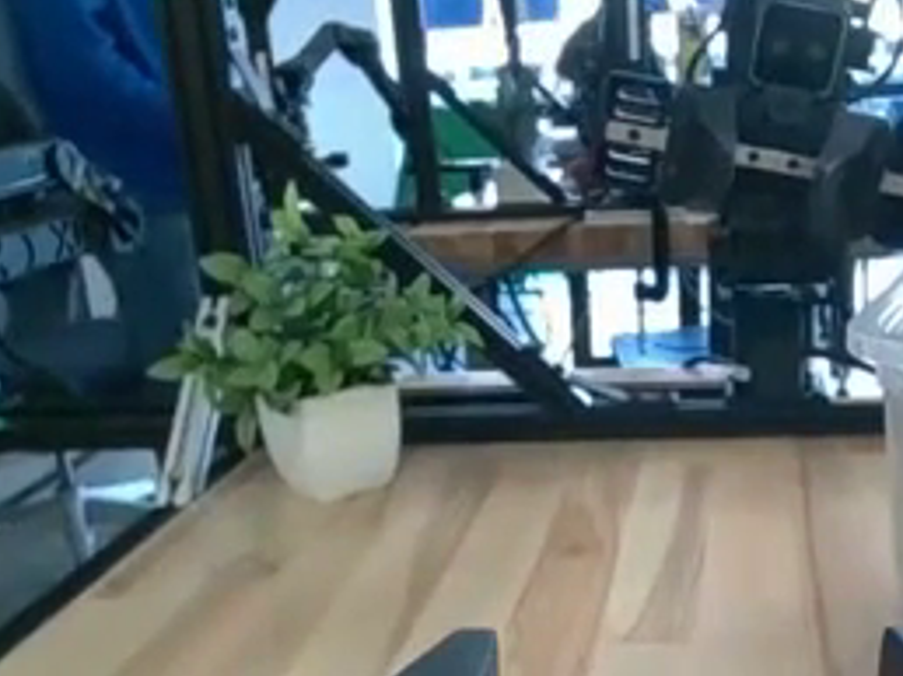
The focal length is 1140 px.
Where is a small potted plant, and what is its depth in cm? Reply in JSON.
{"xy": [316, 341], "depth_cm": 64.5}
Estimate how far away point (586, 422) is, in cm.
76.9
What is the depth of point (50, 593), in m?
0.588
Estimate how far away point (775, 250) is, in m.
0.698
